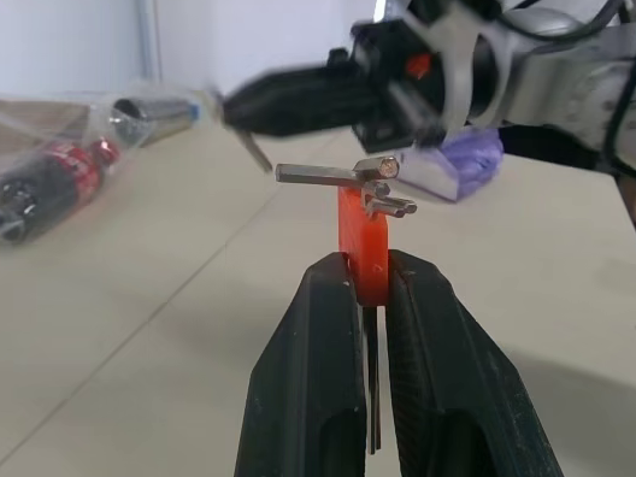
- Point x=155, y=137 and point x=64, y=412: which of them is farther from the lens?
- Point x=155, y=137 is the farther one.
- Point x=441, y=346 and point x=457, y=3: which of them is farther from the lens?
- Point x=457, y=3 is the farther one.
- Point x=140, y=159 and point x=357, y=80: which of them is farther from the lens?
- Point x=140, y=159 is the farther one.
- Distance of point x=140, y=159 relative to point x=357, y=80? Round it.
- I get 0.41 m.
- What's the depth to point x=464, y=148? Round it.
- Roughly 0.58 m.
- Please determine how far apart point x=464, y=148 and point x=155, y=137 are. Round it.
- Around 0.39 m, point to point.
